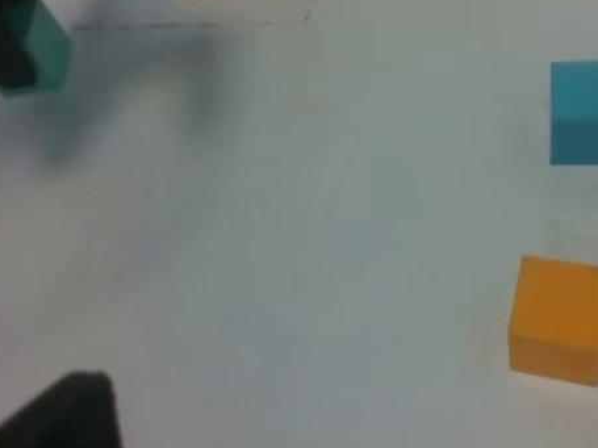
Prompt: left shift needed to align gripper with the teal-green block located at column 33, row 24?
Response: Yes.

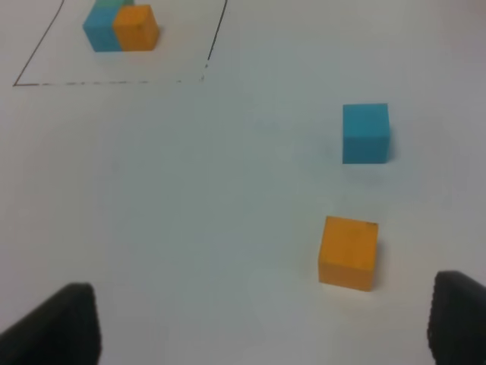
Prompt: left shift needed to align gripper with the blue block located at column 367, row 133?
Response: No.

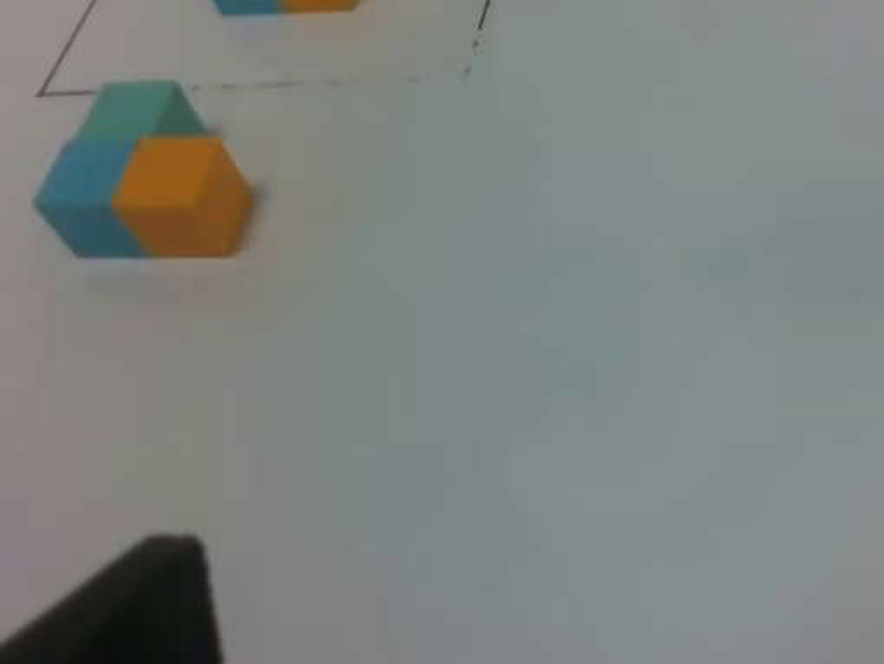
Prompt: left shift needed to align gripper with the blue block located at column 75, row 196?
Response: Yes.

